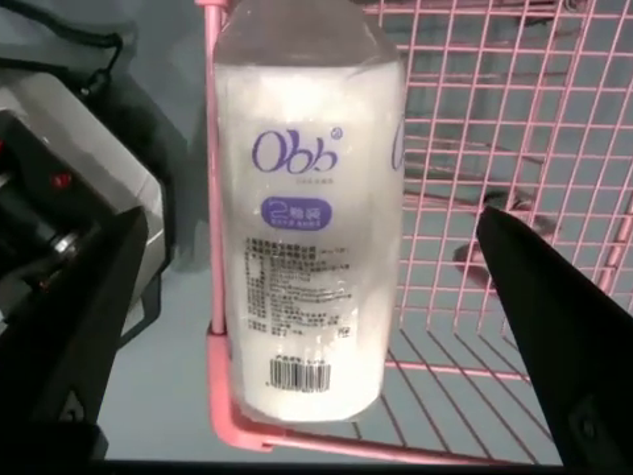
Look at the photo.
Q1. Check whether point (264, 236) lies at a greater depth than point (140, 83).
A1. No.

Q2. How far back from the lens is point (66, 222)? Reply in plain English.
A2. Measured from the camera, point (66, 222) is 28.3 inches away.

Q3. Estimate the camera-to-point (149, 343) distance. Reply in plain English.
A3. Looking through the camera, point (149, 343) is about 39.8 inches away.

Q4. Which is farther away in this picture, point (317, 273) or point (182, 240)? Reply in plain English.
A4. From the camera's viewpoint, the farther of point (317, 273) and point (182, 240) is point (182, 240).

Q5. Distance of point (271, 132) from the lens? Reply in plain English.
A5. Relative to the camera, point (271, 132) sits at a depth of 5.6 inches.

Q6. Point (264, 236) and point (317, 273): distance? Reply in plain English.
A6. Point (264, 236) and point (317, 273) are 0.9 inches apart.

